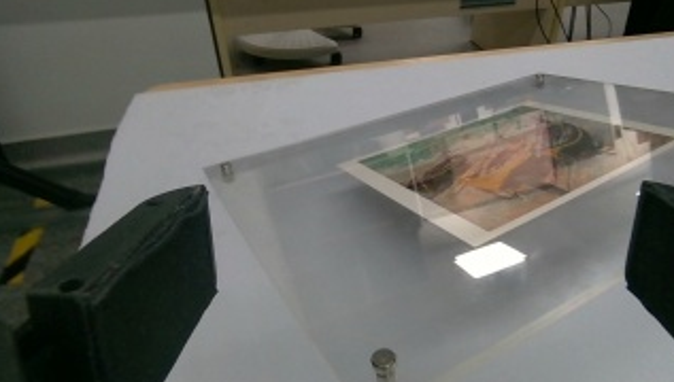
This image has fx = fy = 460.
Could you check if the surface at (118, 20) is closer to the camera than 300 centimeters? Return a boolean. true
How far does the corner standoff post near (383, 363) lie from the point of view of this shot? 13.3 centimeters
What is the distance between the camera and the surface at (152, 18)? 124.1 centimeters
Tell me the distance from the camera to the surface at (5, 145). 132.3 centimeters
Measure the surface at (215, 247) to the corner standoff post near (383, 363), straight line. 17.3 centimeters
From the camera, how far is the surface at (122, 136)? 38.9 centimeters
Give the depth of the surface at (215, 247) relative to the camera. 28.3 centimeters
Check whether the distance from the camera to the surface at (377, 340) is below 30 centimeters. Return a boolean. true
